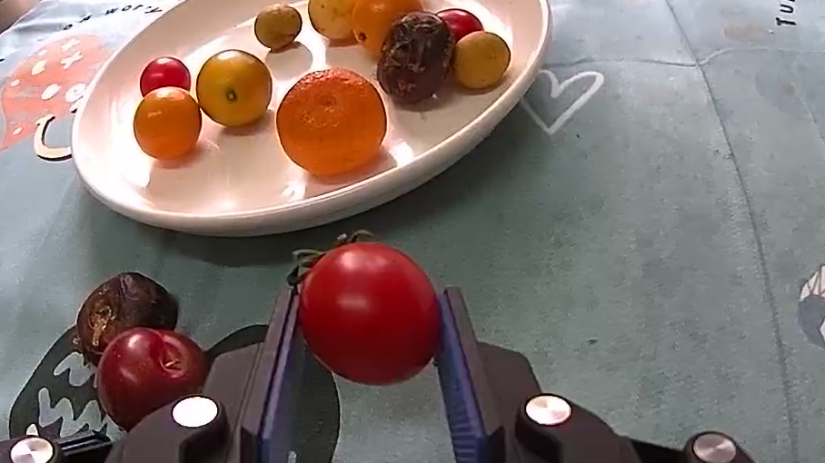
If I add a logo on one half, which half makes it overlap the part of the white plate at x=236, y=184, left or right? Answer: left
If a robot cleared objects in order of distance from the camera, nearest first, would the dark purple-brown fruit at x=418, y=45 be cleared before the red tomato at x=368, y=303? Answer: no
A horizontal line sweeps up the photo from the bottom edge. Which of the red tomato at x=368, y=303 or the dark purple-brown fruit at x=418, y=45 does it touch first? Answer: the red tomato
